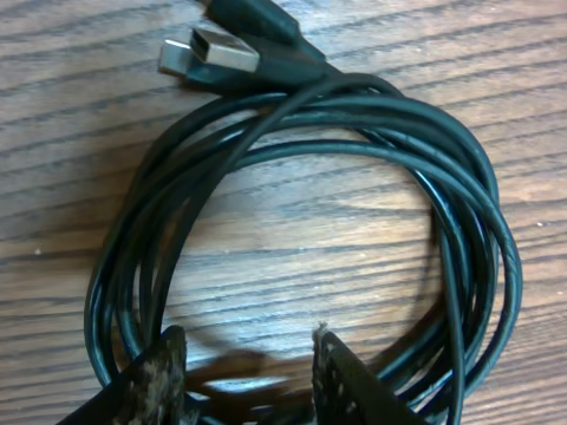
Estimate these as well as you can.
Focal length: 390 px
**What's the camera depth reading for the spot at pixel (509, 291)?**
Approximately 13.6 cm

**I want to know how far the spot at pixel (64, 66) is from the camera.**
Approximately 9.8 cm

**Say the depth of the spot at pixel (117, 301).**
Approximately 10.9 cm

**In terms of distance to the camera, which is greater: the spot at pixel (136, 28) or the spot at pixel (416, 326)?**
The spot at pixel (416, 326)

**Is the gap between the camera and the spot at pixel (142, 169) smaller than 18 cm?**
Yep

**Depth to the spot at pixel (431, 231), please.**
Approximately 13.6 cm

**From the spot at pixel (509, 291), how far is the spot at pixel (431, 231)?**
Approximately 3.3 cm

